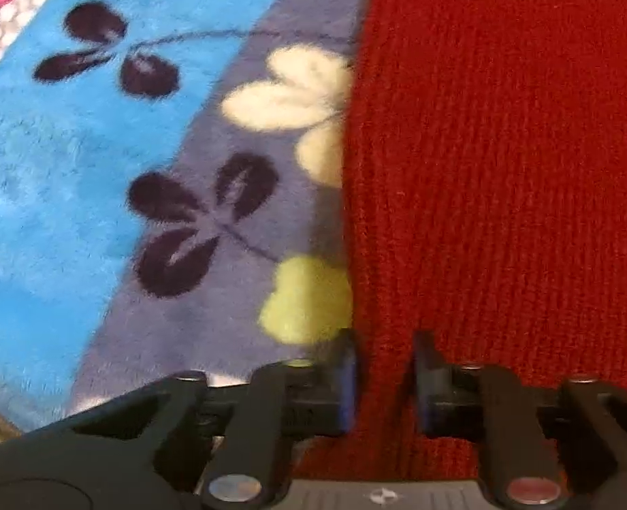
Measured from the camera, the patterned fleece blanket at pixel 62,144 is 18.9 cm away.
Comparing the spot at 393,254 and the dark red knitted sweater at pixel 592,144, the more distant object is the dark red knitted sweater at pixel 592,144.
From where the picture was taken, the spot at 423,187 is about 18.5 cm away.
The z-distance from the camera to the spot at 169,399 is 8.8 cm.
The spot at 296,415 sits 9.6 cm from the camera.
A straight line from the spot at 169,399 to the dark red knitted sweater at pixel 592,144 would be 20.4 cm long.
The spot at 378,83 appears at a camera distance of 19.5 cm.
